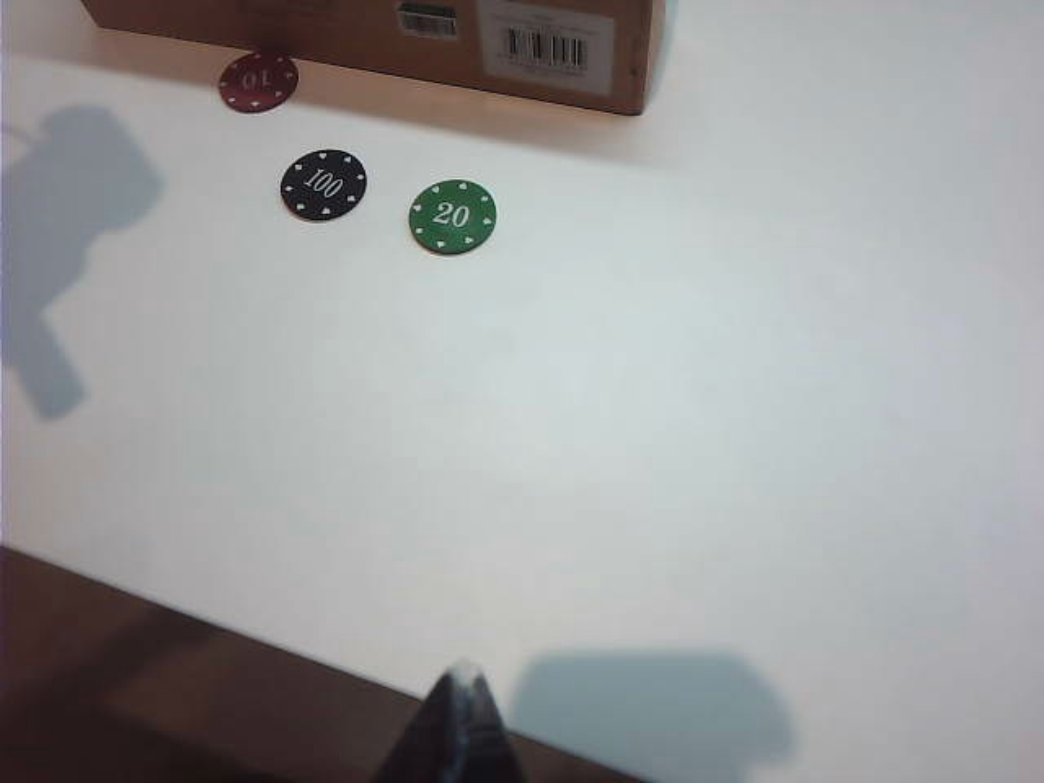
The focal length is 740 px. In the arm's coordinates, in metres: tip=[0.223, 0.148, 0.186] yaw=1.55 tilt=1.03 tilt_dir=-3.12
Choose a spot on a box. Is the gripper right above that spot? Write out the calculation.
Box: at (578, 53)
Where the gripper would land: (540, 735)
Offset right in the picture ≈ 0.013 m
Offset up in the picture ≈ 0.266 m
Picture right, in the arm's axes = (cos(yaw), sin(yaw)) = (cos(1.55), sin(1.55)) = (0.021, 1.000)
Picture up, in the arm's axes = (-sin(yaw), cos(yaw)) = (-1.000, 0.021)
Move = offset right · picture right + offset up · picture up = 0.013 · (0.021, 1.000) + 0.266 · (-1.000, 0.021) = (-0.266, 0.019) m
Target = tip + move = (0.223, 0.148) + (-0.266, 0.019) = (-0.043, 0.167) m
Length of the move = √((-0.266)² + 0.019²) = 0.267 m
Lined up (within 0.02 m)? 0.267 ≥ 0.02, so no
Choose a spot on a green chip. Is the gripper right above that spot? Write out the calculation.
Green chip: at (454, 211)
Where the gripper would land: (540, 735)
Offset right in the picture ≈ -0.041 m
Offset up in the picture ≈ 0.208 m
Picture right, in the arm's axes = (cos(yaw), sin(yaw)) = (cos(1.55), sin(1.55)) = (0.021, 1.000)
Picture up, in the arm's axes = (-sin(yaw), cos(yaw)) = (-1.000, 0.021)
Move = offset right · picture right + offset up · picture up = -0.041 · (0.021, 1.000) + 0.208 · (-1.000, 0.021) = (-0.209, -0.037) m
Target = tip + move = (0.223, 0.148) + (-0.209, -0.037) = (0.014, 0.111) m
Length of the move = √((-0.209)² + (-0.037)²) = 0.212 m
Lined up (within 0.02 m)? 0.212 ≥ 0.02, so no
